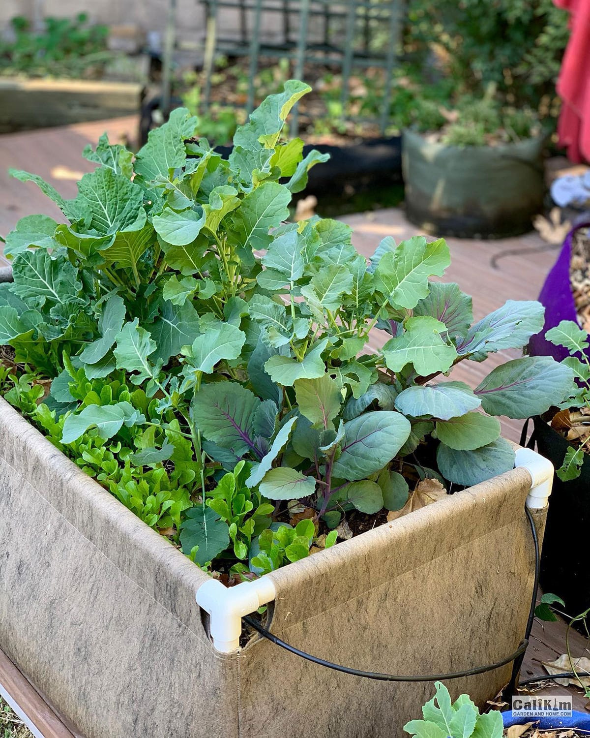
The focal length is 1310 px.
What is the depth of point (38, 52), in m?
5.20
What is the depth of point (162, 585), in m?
1.53
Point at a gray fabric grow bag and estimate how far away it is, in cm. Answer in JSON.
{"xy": [473, 187], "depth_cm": 377.9}
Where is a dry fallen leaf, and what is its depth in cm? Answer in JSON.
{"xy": [420, 497], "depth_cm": 176.4}
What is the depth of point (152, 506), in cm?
166.8
